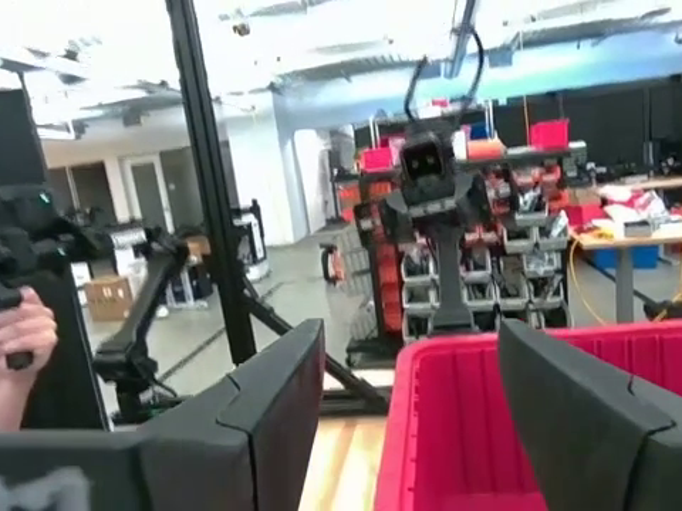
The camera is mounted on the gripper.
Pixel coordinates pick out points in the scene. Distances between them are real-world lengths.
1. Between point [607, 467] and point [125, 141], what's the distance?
6.21 metres
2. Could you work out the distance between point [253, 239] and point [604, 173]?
3.89 metres
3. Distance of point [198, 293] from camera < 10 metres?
yes
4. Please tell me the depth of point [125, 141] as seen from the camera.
5.56 metres
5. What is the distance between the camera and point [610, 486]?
0.06 metres
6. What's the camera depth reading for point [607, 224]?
2.34 metres
